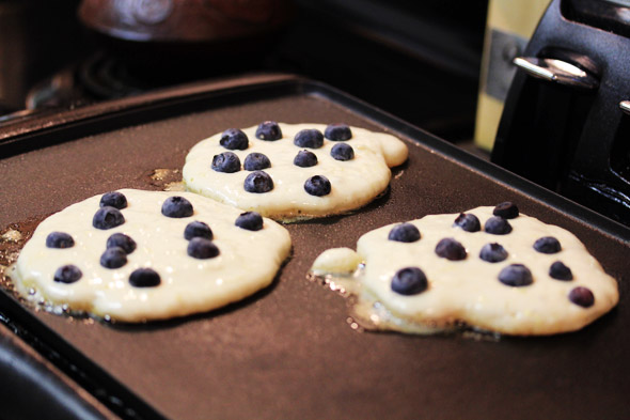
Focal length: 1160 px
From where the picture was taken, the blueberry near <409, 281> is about 0.465 m away.
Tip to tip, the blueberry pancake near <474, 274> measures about 0.124 m.
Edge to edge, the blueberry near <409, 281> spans 0.014 m.
